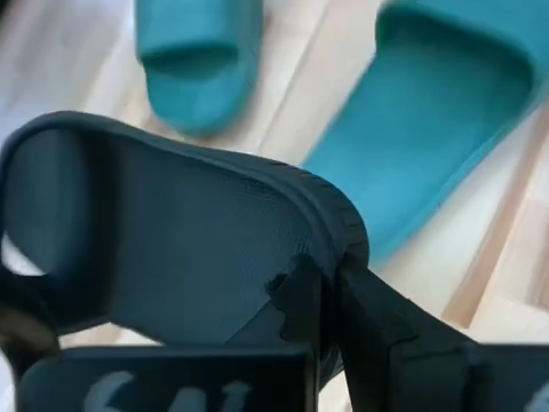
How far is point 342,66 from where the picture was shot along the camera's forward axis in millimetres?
278

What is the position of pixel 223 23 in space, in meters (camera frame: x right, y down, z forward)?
(-0.036, -0.132, 0.270)

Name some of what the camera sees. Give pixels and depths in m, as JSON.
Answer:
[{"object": "dark sole", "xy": [175, 229], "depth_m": 0.144}]

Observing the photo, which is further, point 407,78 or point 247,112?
point 247,112

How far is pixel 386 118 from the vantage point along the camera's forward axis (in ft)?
0.74

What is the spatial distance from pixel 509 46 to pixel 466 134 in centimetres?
4.8

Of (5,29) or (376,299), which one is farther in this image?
(5,29)

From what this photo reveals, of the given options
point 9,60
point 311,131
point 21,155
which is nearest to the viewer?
point 21,155

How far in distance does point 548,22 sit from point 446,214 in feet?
0.36

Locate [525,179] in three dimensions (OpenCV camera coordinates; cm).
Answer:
(14.8, -1.6, 20.8)

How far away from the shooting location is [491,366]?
3.3cm

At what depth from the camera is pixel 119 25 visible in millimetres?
403

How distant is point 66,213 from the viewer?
163 mm

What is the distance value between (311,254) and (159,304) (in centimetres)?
7.7

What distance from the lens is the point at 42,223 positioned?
0.538 ft

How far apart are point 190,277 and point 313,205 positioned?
0.203ft

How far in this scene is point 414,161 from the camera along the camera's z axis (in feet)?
0.70

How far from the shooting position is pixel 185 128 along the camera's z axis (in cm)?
29.4
